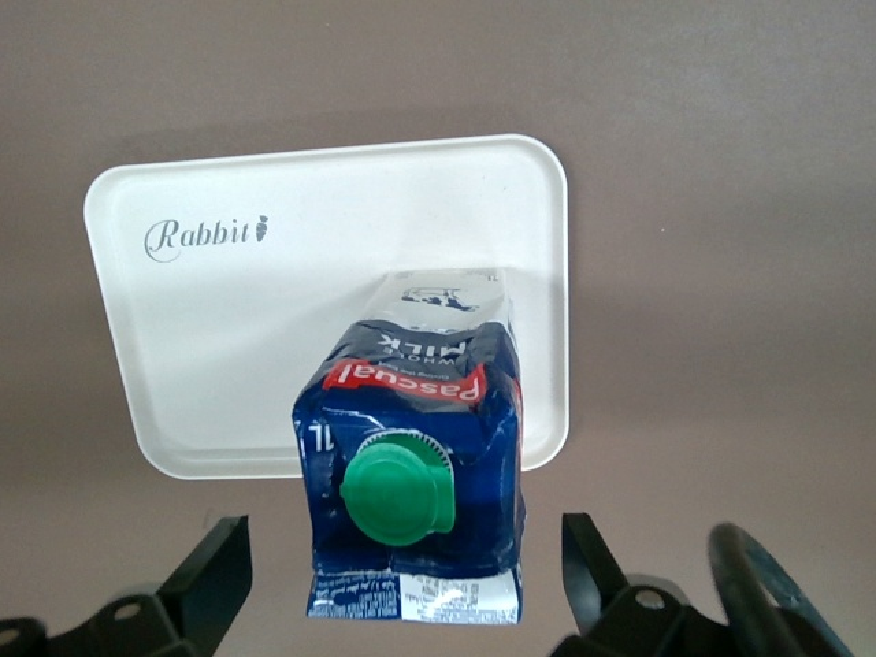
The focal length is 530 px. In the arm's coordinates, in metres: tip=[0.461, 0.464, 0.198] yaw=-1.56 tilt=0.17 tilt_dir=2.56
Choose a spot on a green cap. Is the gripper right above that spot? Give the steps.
Green cap: at (397, 489)
Going straight down, the gripper lands at: (406, 523)
Offset right in the image ~ -0.001 m
Offset up in the image ~ 0.017 m
Image right, in the arm's axes = (cos(yaw), sin(yaw)) = (cos(-1.56), sin(-1.56)) = (0.011, -1.000)
Image up, in the arm's axes = (-sin(yaw), cos(yaw)) = (1.000, 0.011)
Move = offset right * image right + offset up * image up = -0.001 * (0.011, -1.000) + 0.017 * (1.000, 0.011) = (0.017, 0.001) m
Goal = tip + move = (0.461, 0.464) + (0.017, 0.001) = (0.478, 0.465) m
Length of the move = sqrt(0.017**2 + 0.001**2) = 0.017 m
Lined up (within 0.02 m)? 0.017 < 0.02, so yes
